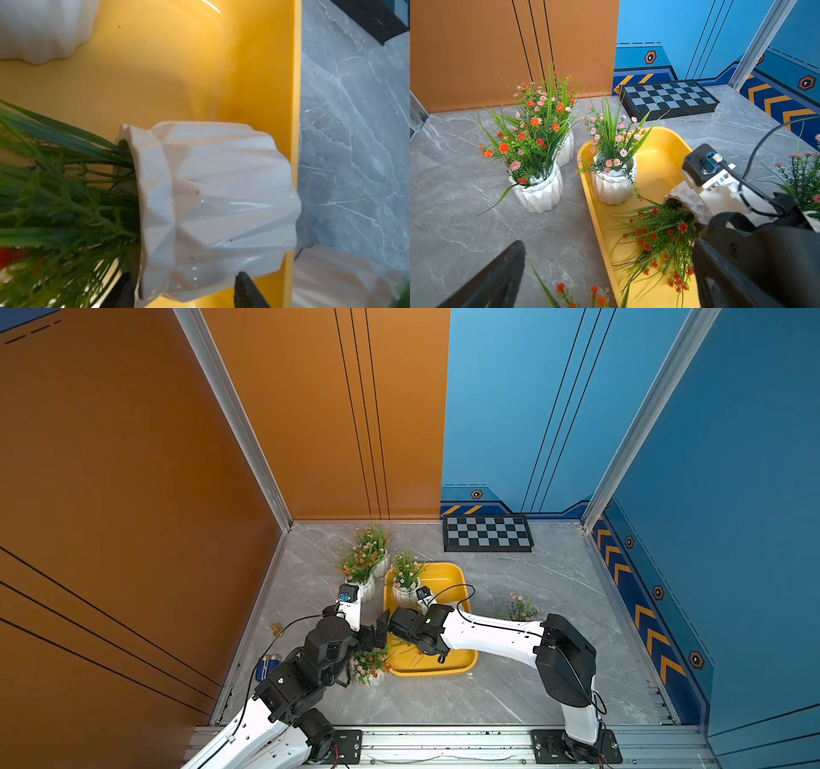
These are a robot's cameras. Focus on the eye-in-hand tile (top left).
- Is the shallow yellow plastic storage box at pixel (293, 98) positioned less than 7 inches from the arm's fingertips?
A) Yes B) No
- A
